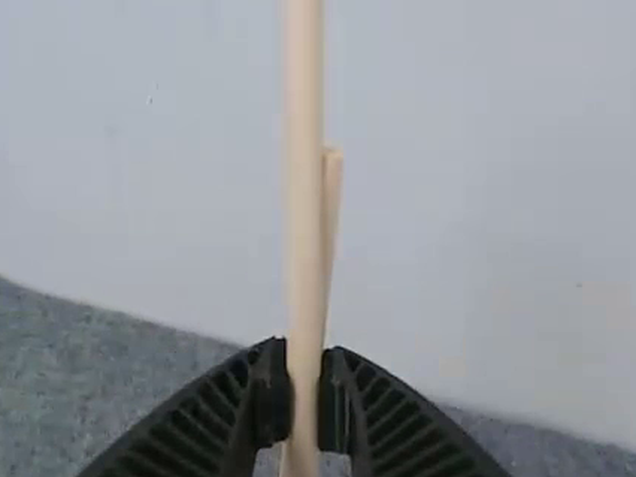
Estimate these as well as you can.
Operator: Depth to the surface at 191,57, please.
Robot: About 14.0 inches
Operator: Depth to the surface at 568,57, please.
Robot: About 11.9 inches
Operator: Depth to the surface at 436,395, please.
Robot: About 19.0 inches
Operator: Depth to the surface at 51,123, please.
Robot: About 16.1 inches
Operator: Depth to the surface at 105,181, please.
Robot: About 17.0 inches
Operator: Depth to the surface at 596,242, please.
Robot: About 14.6 inches
